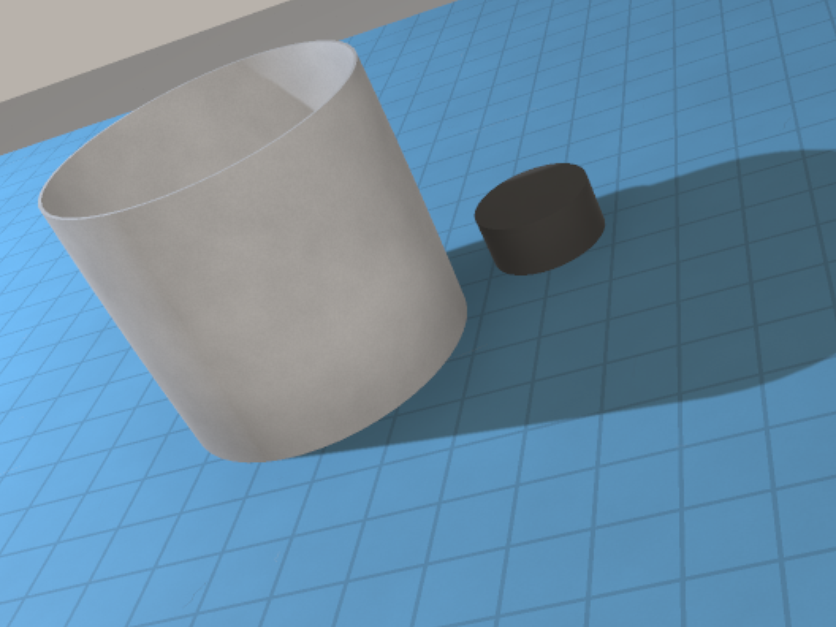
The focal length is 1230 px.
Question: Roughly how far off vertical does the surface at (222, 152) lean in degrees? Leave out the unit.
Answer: 1

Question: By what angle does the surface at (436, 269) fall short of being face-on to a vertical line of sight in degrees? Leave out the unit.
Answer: 88

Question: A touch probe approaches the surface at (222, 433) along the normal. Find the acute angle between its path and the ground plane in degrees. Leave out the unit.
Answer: 3

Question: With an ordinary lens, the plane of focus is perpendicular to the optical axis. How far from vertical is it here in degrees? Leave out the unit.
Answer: 28

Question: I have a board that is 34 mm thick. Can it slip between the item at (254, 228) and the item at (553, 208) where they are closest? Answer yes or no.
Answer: no

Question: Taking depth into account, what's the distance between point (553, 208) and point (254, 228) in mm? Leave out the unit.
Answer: 124

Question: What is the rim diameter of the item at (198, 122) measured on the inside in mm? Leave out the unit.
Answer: 116

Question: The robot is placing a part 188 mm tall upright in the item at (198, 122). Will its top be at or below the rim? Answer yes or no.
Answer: no

